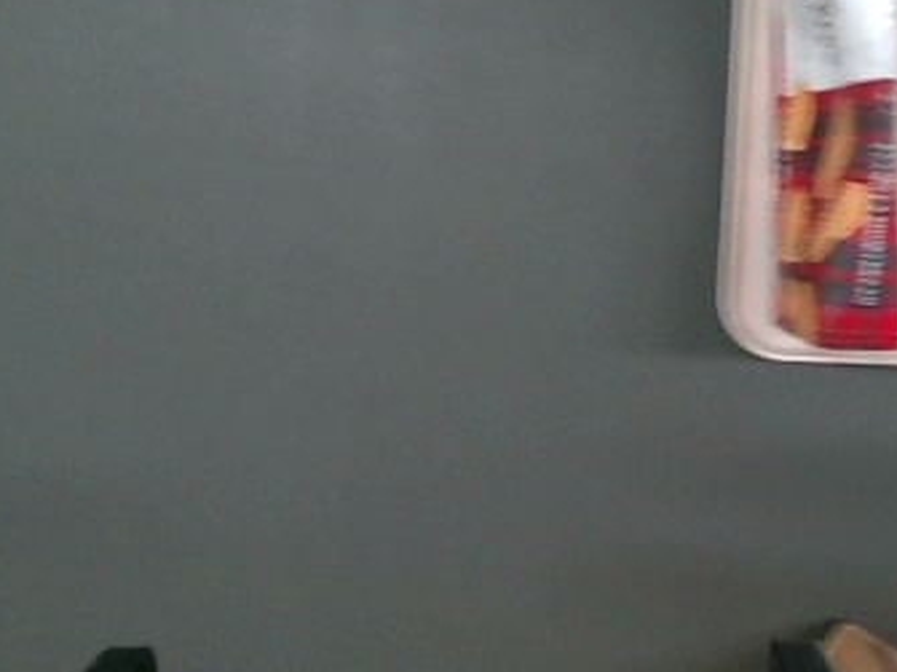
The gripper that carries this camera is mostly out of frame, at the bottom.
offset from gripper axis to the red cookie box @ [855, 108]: 6.3 in right; 3.8 in up
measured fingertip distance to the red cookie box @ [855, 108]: 14.6 in
